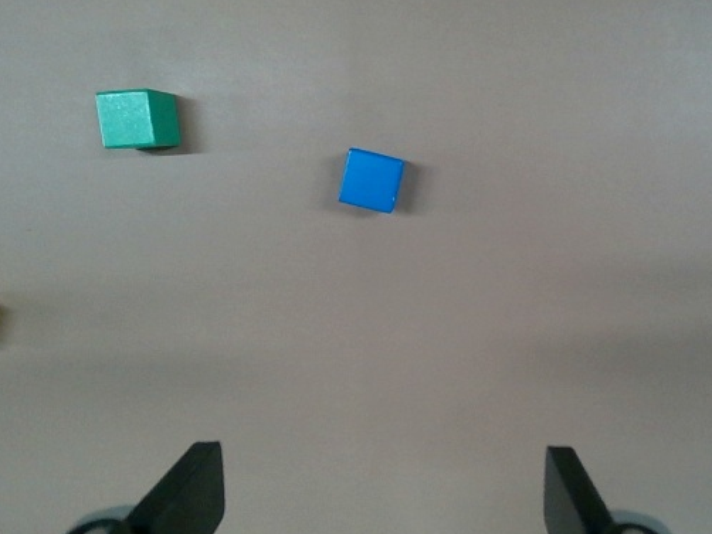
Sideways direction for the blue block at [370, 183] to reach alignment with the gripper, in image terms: right.
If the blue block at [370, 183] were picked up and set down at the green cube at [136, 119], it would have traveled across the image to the left.
